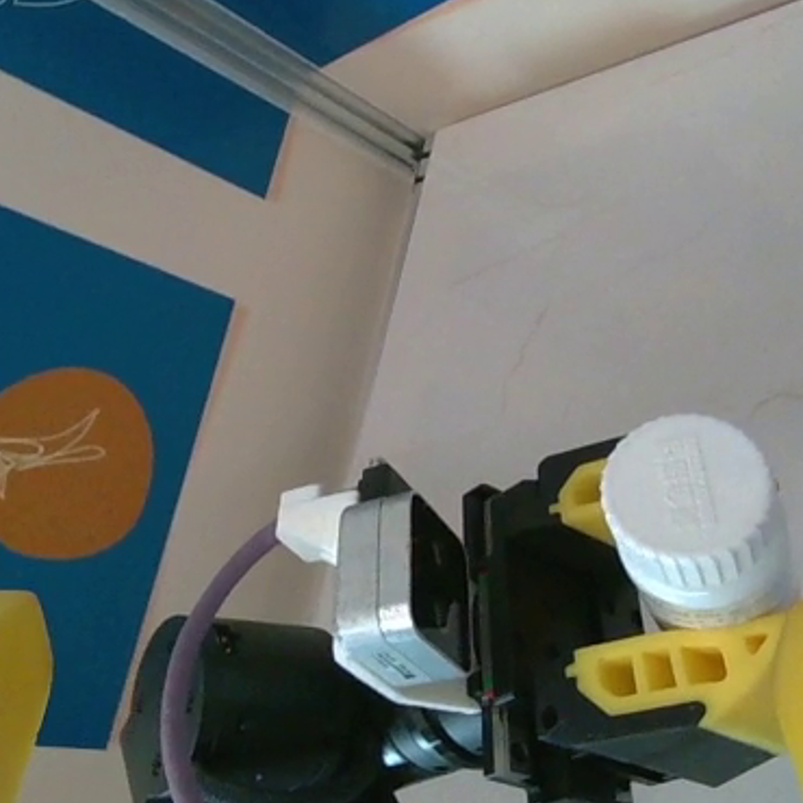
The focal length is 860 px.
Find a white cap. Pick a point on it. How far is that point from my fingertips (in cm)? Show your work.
Where the fingertips would meet: at (411, 636), depth ≈ 9.4 cm
White cap: at (691, 500), depth ≈ 20.1 cm
Ahead = object depth - fingertip depth = 20.1 - 9.4 = 10.7 cm
Right of the fingertips ≈ 6.8 cm
Down from the fingertips ≈ 0.6 cm
Straight-line distance = √(ahead² + right² + down²) = √(10.7² + 6.8² + 0.6²) = 12.7 cm
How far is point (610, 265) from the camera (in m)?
0.645
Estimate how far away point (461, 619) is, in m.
0.238
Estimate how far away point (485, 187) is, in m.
0.803
